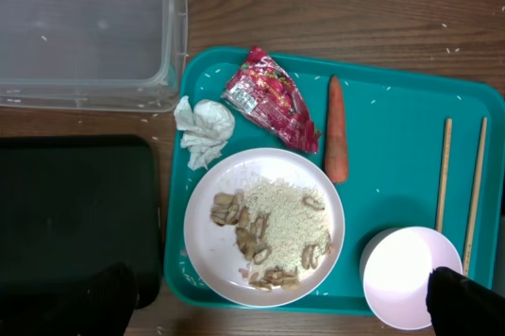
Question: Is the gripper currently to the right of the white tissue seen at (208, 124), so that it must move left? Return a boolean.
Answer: True

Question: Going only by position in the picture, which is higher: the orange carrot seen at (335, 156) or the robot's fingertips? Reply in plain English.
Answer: The orange carrot seen at (335, 156) is higher in the picture.

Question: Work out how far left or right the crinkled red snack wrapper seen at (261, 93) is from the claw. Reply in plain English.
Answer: 0.024 m left to line up with the crinkled red snack wrapper seen at (261, 93).

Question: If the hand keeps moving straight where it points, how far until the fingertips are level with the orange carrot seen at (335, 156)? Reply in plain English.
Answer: 0.257 m forward.

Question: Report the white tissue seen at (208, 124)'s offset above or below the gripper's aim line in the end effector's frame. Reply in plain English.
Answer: The TCP, moving up or down in the tool frame to center on the white tissue seen at (208, 124), needs to go 0.028 m down.

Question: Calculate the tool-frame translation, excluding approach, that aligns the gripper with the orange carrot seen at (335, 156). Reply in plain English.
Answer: The in-plane displacement from the gripper axis to the orange carrot seen at (335, 156) amounts to 0.061 m right and 0.069 m down.

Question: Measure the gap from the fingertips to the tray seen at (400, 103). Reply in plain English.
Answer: Something like 0.352 m.

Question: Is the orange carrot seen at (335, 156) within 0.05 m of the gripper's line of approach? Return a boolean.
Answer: False

